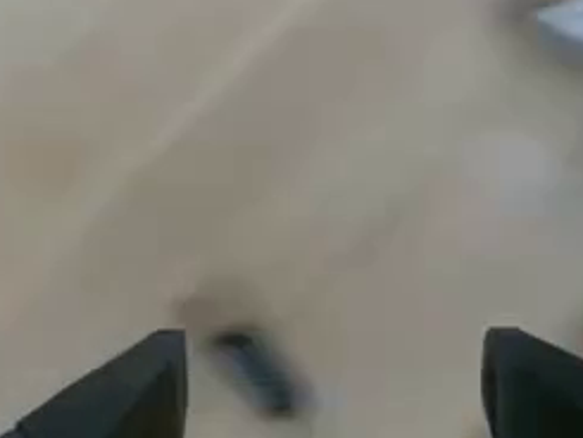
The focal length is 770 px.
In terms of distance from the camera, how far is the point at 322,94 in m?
0.254

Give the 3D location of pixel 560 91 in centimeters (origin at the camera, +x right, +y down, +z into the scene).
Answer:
(9.0, -4.3, 26.0)

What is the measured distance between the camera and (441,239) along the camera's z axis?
0.254 meters

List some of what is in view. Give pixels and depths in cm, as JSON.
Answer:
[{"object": "dark battery", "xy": [253, 370], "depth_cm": 24.7}]

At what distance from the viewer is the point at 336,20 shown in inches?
10.08

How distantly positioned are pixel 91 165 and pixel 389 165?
9.6 cm

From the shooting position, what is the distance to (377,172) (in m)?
0.254

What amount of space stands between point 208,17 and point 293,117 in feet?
0.141

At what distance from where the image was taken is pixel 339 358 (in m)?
0.249

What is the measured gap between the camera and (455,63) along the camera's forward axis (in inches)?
10.17

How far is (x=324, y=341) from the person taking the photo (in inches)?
9.81

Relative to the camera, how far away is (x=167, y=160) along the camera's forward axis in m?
0.249

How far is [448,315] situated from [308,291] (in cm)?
4.7

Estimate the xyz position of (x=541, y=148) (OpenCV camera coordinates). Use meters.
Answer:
(0.083, -0.023, 0.258)

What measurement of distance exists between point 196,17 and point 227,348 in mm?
108
